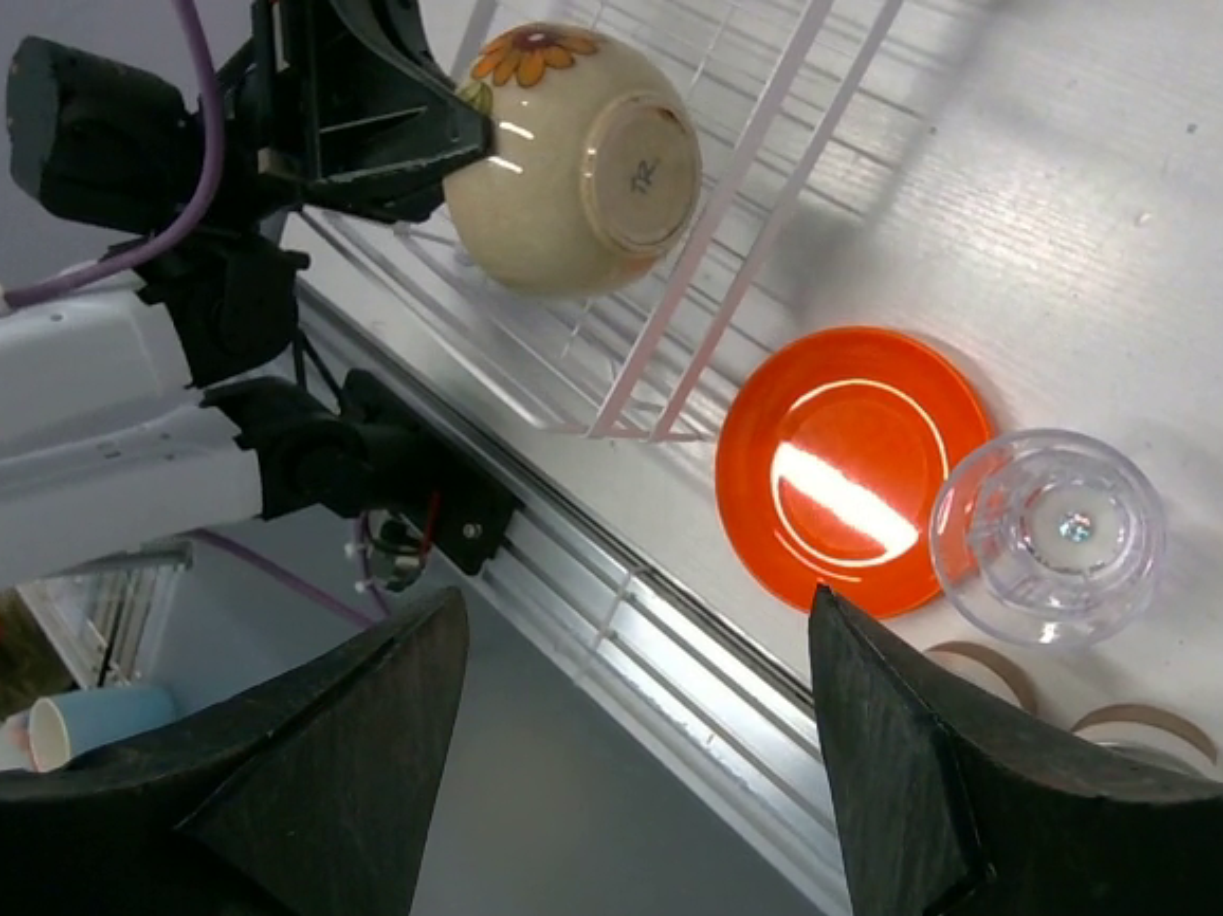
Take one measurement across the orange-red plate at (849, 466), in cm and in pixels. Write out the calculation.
Physical size ≈ 15.3 cm
Opposite edges: (794, 608), (896, 330)
Apparent size = √((896 − 794)² + (608 − 330)²) = 296 px
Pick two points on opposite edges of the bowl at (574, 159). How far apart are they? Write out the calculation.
Physical size ≈ 8.7 cm
Opposite edges: (496, 150), (700, 186)
Apparent size = √((700 − 496)² + (186 − 150)²) = 207 px
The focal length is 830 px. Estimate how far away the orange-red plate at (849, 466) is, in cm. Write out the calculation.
Depth = focal length × physical size ÷ apparent size = 830 × 15.3 ÷ 296 = 42.9 cm
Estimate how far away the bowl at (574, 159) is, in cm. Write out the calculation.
Depth = focal length × physical size ÷ apparent size = 830 × 8.7 ÷ 207 = 34.9 cm
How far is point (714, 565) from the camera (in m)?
0.494
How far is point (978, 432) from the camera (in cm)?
39.2
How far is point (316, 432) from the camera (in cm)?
50.5
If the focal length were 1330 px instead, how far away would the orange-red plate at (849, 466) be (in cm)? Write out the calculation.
Depth = focal length × physical size ÷ apparent size = 1330 × 15.3 ÷ 296 = 68.7 cm
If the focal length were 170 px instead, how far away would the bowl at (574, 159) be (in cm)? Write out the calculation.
Depth = focal length × physical size ÷ apparent size = 170 × 8.7 ÷ 207 = 7.1 cm
